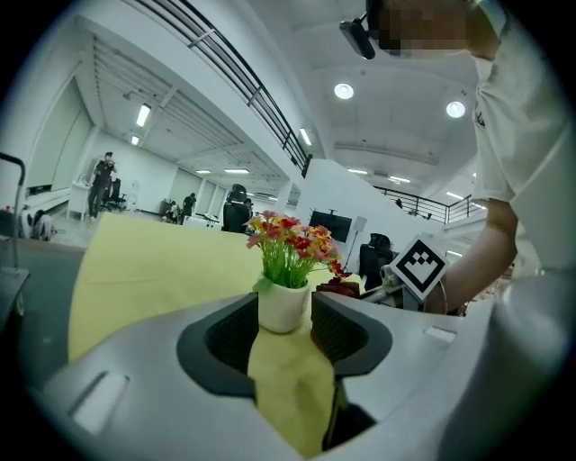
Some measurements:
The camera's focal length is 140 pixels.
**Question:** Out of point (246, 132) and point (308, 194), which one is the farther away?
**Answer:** point (308, 194)

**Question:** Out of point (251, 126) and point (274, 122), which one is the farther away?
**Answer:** point (274, 122)

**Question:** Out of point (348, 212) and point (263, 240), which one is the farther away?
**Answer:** point (348, 212)

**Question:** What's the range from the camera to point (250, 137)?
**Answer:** 231cm

